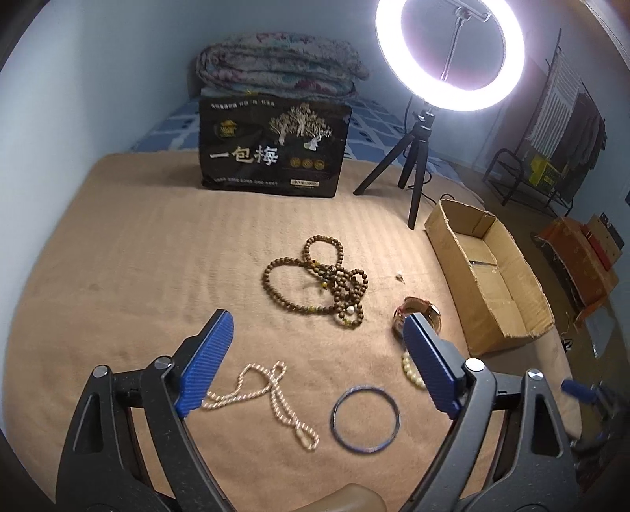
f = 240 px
Q1. Can you tell how far the spot at (482,198) is from the camera?
A1. Approx. 56.2 inches

Q2. Check the photo: how much farther is the spot at (290,160) than the spot at (161,229)?
A2. Approx. 3.0 inches

Q3. Estimate the distance from the camera to the spot at (362,273).
A3. Approx. 11.7 inches

Q4. Compare the depth of the spot at (206,132) and the spot at (314,64). Which is farther?
A4. The spot at (314,64)

Q5. depth from camera for the spot at (496,143)
A5. Approx. 63.7 inches

Q6. What's the spatial distance between the spot at (314,64) and the spot at (161,229)?
A6. Approx. 36.6 inches

